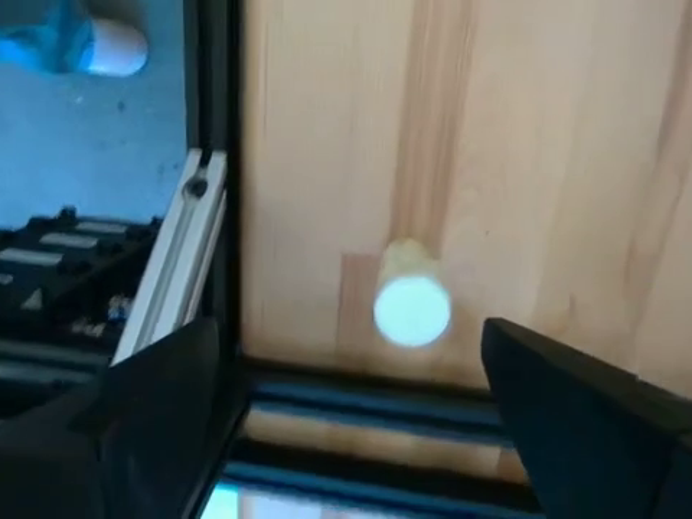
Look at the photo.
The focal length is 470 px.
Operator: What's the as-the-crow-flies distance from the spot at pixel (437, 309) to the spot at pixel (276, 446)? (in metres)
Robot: 0.149m.
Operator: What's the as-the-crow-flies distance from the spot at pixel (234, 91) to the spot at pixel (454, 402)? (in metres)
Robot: 0.181m.
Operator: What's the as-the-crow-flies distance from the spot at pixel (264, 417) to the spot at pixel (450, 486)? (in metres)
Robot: 0.105m.
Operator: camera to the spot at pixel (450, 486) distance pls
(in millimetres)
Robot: 248mm.
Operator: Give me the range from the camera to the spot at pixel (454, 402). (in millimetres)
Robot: 232mm.
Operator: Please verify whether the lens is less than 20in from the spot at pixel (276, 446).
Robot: Yep.
